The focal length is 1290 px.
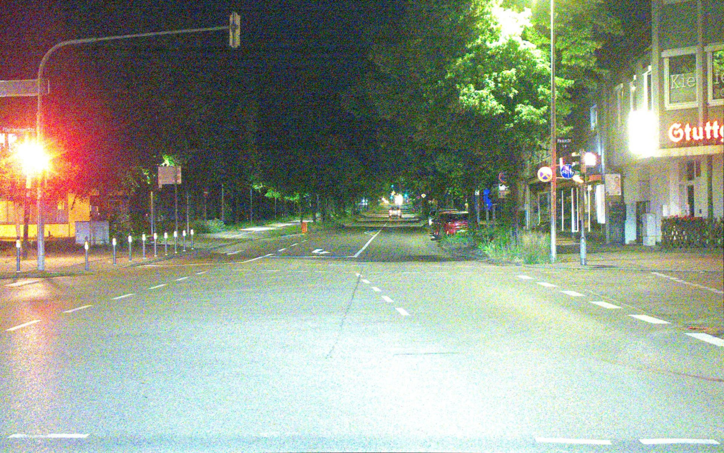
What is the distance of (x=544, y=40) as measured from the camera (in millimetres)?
40362

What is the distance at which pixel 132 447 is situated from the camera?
8.22m

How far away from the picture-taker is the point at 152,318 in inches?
700

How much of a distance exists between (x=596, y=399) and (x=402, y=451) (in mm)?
2928

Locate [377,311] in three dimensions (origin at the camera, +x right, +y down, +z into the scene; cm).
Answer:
(27, 136, 1986)

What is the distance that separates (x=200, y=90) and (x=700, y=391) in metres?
51.4

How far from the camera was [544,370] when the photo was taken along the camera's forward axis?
12.3 meters

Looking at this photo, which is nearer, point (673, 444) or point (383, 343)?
point (673, 444)

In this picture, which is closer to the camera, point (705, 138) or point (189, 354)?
point (189, 354)

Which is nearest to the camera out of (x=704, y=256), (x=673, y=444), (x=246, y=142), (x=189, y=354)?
(x=673, y=444)

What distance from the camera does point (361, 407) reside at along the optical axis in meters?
9.85

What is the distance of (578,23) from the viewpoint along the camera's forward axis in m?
40.0

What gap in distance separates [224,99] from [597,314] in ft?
164

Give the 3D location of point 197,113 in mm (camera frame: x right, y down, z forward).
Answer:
(-7929, -5258, 63225)

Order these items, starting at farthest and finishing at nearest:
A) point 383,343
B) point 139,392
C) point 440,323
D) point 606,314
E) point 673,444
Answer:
point 606,314
point 440,323
point 383,343
point 139,392
point 673,444

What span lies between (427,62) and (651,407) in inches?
1279

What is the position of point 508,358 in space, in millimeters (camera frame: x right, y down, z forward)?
(1552, 1411, 13508)

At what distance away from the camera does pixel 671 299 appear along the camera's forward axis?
22409 millimetres

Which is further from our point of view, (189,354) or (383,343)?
(383,343)

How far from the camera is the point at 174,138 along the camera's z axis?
59804mm

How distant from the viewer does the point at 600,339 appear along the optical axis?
1566 cm

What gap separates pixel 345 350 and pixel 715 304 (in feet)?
30.5

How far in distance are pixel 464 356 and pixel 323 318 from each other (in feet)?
17.0
